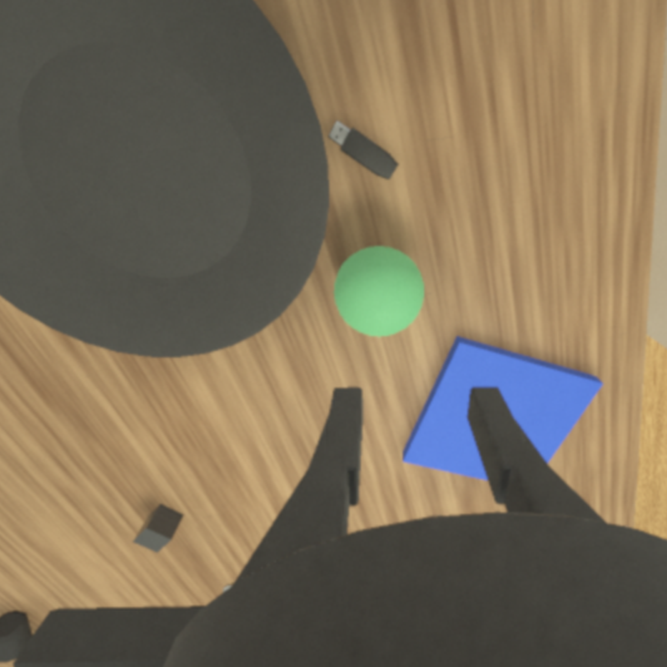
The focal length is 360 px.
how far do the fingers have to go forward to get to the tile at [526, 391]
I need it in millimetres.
99 millimetres more.
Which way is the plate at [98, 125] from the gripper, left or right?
That's left.
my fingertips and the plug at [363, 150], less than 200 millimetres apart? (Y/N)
Y
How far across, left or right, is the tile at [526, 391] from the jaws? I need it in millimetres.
It's 78 millimetres to the right.
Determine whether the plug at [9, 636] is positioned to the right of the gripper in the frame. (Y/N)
N
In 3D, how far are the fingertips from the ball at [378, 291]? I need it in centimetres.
About 6.5 centimetres.
